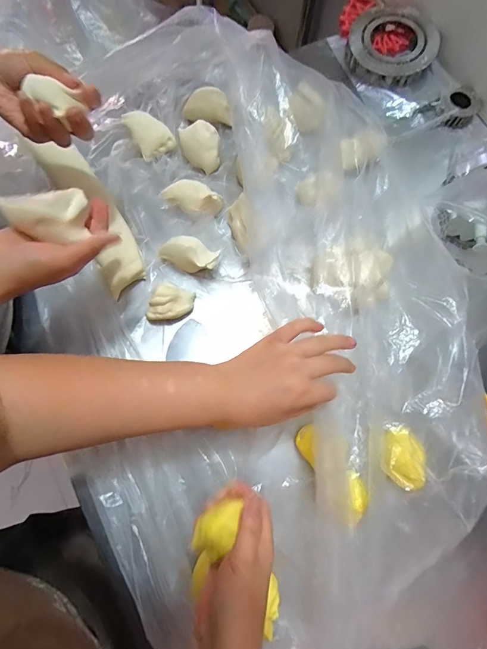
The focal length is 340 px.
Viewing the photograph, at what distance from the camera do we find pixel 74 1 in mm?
756

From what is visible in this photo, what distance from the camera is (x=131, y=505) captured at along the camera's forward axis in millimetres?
398

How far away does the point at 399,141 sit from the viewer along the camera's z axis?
1.784ft

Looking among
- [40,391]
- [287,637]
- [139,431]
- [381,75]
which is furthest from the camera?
[381,75]

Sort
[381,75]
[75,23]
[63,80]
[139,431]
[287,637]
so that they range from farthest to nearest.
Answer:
1. [75,23]
2. [381,75]
3. [287,637]
4. [63,80]
5. [139,431]

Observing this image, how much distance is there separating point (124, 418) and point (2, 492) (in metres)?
1.264

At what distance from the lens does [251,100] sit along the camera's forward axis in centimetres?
38.1

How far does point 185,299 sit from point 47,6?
2.632 ft

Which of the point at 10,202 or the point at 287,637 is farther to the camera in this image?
the point at 287,637

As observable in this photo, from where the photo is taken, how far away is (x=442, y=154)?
1.786 feet

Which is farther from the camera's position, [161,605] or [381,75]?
[381,75]

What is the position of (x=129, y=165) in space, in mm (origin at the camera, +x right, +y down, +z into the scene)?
(-172, -240, 509)

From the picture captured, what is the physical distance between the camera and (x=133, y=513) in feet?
1.305

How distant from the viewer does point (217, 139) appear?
0.507 metres

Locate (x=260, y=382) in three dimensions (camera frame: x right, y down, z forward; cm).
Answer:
(1.6, 5.4, 31.3)

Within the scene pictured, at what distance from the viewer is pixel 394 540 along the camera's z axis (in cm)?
37.6

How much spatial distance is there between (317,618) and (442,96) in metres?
0.754

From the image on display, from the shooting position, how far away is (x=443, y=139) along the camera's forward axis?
550 millimetres

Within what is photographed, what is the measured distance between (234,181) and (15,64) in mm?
268

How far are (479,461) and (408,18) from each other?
686mm

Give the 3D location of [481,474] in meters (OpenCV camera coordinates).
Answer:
(0.236, 0.149, 0.335)

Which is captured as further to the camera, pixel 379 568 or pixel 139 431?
pixel 379 568

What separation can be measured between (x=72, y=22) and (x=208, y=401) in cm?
92.3
